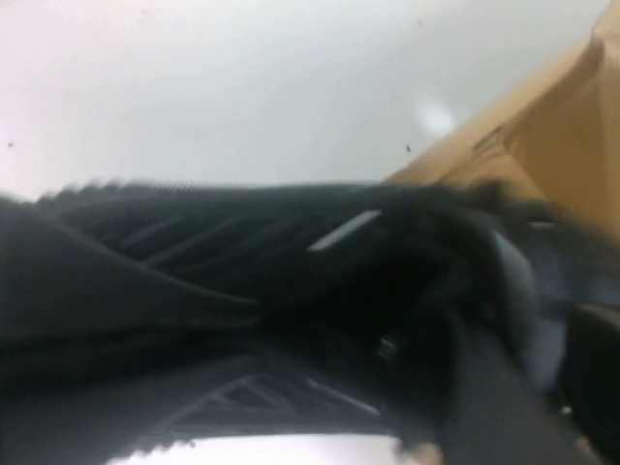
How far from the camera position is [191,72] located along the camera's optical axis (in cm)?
46.4

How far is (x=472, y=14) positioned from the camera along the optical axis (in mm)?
511

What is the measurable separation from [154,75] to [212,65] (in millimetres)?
46

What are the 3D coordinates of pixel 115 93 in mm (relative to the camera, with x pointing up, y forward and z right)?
(112, 451, -143)

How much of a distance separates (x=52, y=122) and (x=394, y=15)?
0.292m

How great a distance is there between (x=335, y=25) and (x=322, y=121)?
0.091 m

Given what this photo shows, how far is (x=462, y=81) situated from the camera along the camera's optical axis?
0.489m

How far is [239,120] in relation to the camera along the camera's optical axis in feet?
1.495

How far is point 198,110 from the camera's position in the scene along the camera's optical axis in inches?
17.88

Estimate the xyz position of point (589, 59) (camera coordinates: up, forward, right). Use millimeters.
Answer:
(109, 358, 175)

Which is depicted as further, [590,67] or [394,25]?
[394,25]

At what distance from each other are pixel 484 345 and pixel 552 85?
1.008 ft

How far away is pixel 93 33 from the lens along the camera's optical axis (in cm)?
46.4

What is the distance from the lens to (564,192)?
1.459 ft

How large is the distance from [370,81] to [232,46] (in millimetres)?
116

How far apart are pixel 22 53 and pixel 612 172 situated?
440 millimetres

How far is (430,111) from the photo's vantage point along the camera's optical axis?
47.7cm

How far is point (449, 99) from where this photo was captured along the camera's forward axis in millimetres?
482

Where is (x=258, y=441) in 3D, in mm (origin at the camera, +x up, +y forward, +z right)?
(-133, 384, -29)

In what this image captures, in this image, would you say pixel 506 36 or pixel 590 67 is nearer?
pixel 590 67
